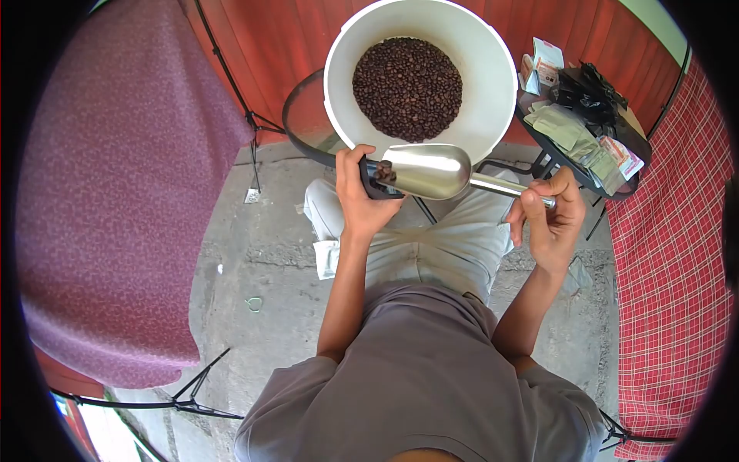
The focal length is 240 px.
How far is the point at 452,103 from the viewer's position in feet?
1.225

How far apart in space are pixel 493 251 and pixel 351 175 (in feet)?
1.304

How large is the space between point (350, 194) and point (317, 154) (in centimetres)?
22.7

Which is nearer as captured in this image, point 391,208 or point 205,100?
point 391,208

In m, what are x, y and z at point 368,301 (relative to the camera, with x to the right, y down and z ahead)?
(-0.016, 0.123, 0.408)

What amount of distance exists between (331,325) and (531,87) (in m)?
0.829

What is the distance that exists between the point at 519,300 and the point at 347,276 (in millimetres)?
254

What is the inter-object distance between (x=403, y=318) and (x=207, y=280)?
4.073 ft

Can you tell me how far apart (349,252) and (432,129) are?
252 millimetres

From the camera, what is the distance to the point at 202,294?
3.366ft

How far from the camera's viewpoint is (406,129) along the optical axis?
388mm

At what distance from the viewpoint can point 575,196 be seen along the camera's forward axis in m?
0.154

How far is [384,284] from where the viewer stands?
0.418m

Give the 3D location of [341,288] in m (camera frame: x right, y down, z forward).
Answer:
(-0.056, 0.086, 0.352)

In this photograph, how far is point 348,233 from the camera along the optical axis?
336mm

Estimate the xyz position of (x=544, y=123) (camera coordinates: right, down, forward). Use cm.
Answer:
(42.1, -27.5, 44.2)

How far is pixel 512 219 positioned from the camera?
0.202m

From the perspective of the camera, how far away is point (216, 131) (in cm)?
85.3

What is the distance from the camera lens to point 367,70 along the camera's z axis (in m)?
0.366
